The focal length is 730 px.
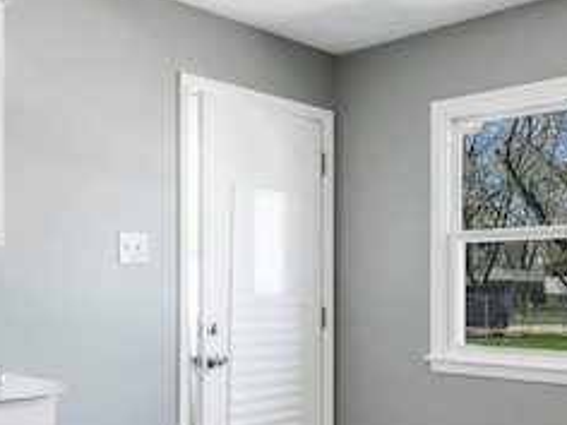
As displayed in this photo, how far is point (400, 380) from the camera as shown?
352 cm

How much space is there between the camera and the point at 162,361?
3.14 meters

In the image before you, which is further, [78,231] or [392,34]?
[392,34]

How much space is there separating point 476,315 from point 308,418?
1028 mm

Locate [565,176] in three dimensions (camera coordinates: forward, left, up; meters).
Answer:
(3.04, -1.23, 0.16)

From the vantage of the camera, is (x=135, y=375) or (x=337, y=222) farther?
(x=337, y=222)

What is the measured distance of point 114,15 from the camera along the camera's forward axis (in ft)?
10.2

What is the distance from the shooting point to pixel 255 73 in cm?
359

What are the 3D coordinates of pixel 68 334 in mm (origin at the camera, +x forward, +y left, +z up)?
(2891, 796, -474)

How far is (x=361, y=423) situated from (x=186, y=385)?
1.00 m

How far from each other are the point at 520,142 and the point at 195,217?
1.50m

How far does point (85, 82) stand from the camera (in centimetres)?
303

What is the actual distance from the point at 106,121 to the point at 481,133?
5.44 feet

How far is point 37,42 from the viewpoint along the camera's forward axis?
2909mm

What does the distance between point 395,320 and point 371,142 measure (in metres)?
0.92

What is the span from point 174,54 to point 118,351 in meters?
1.29

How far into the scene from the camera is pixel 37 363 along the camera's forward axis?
9.21 feet

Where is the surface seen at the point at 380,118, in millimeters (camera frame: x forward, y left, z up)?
(3721, -510, 471)

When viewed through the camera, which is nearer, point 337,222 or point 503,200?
point 503,200

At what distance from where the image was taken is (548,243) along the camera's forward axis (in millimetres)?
3070

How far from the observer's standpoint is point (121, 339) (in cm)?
304
